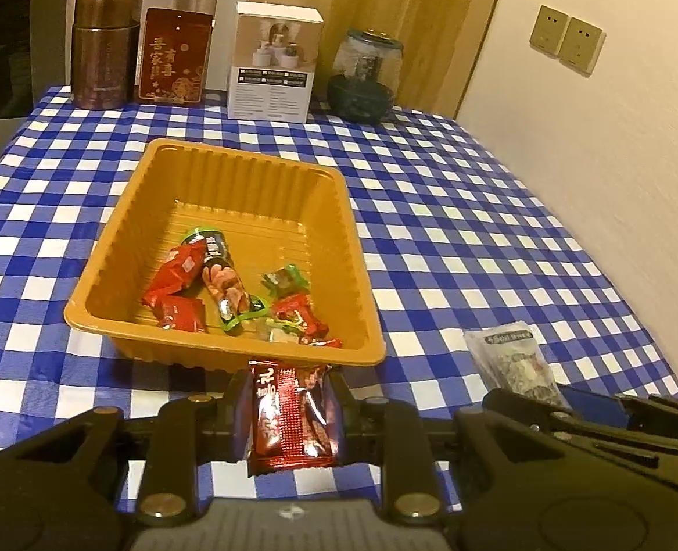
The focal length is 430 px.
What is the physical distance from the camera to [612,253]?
589mm

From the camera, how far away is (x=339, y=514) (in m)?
0.059

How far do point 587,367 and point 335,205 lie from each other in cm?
33.9

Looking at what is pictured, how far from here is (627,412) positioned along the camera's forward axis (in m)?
0.172

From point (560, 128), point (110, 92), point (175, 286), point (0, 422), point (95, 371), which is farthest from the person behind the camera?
point (560, 128)

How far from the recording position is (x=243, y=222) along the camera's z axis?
466 millimetres

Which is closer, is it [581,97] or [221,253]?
[221,253]

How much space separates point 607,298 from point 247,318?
518mm

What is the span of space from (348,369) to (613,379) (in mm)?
330

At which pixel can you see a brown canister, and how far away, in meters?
(106, 50), 0.533 meters

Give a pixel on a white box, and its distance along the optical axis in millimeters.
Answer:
[276,62], 618 millimeters

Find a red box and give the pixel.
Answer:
(175, 56)

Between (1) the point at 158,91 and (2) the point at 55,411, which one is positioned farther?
(1) the point at 158,91

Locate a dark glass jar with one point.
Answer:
(363, 77)

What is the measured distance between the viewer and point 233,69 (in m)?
0.611

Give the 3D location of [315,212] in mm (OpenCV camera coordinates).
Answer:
(-26, -70, 480)

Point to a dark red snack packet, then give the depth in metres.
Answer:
(291, 419), 0.132 metres

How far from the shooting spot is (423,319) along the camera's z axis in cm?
42.3

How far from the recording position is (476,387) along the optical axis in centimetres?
37.1

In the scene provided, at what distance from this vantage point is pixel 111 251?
292 mm

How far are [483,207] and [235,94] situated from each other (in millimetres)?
431

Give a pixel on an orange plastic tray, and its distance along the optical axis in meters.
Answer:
(117, 263), 0.303 meters

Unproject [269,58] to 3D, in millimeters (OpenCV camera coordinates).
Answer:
(-101, -339, 612)
